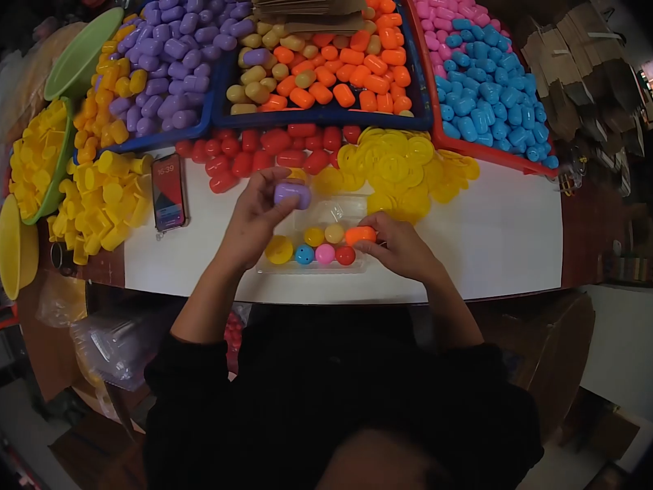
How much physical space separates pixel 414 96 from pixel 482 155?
17.3cm

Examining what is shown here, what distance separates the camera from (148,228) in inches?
15.90

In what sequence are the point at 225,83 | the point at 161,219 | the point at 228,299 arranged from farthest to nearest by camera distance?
the point at 161,219
the point at 225,83
the point at 228,299

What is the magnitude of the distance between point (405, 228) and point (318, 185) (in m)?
0.177

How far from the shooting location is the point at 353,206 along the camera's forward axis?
430 millimetres

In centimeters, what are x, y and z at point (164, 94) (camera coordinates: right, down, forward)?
(-29.4, -27.4, 32.5)

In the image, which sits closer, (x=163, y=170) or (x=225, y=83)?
(x=225, y=83)

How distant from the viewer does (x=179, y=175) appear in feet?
1.318

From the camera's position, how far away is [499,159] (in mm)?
400

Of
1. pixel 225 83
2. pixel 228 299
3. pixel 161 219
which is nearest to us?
pixel 228 299

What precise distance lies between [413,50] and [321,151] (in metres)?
0.293

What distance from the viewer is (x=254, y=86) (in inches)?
13.75

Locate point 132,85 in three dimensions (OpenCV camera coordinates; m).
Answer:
(-0.334, -0.276, 0.267)

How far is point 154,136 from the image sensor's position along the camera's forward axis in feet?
1.145

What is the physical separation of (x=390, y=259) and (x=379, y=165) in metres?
0.163

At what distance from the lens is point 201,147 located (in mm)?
379

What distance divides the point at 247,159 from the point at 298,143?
0.092m

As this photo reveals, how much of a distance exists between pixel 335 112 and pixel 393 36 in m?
0.203

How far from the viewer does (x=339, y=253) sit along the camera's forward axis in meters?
0.385

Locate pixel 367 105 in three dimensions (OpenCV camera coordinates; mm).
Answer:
(78, -260, 411)

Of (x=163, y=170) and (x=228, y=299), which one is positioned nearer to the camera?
(x=228, y=299)

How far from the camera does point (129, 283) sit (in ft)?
1.329
